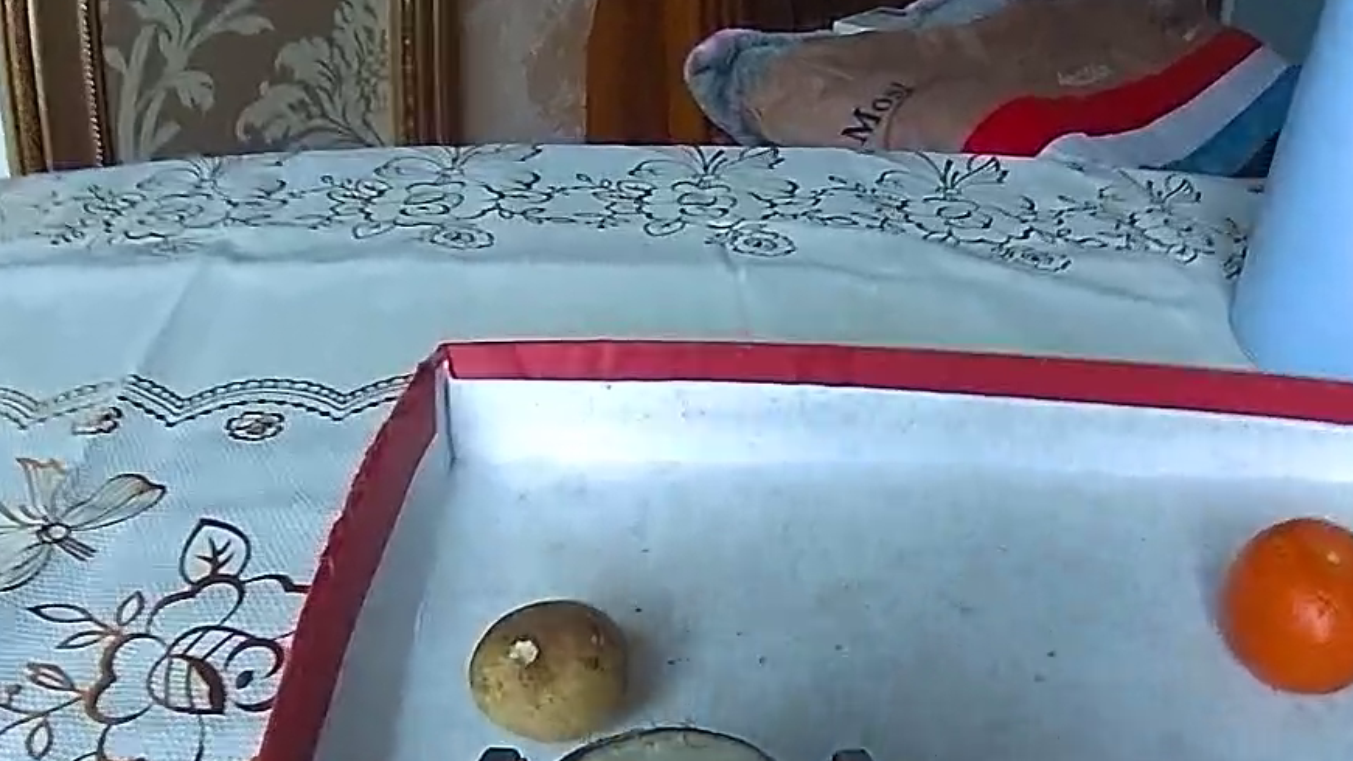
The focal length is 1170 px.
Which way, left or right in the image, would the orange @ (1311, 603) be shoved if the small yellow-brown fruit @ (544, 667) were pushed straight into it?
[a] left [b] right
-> [b] right
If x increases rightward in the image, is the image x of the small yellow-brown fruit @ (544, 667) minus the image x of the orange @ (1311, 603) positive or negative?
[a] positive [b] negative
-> [b] negative
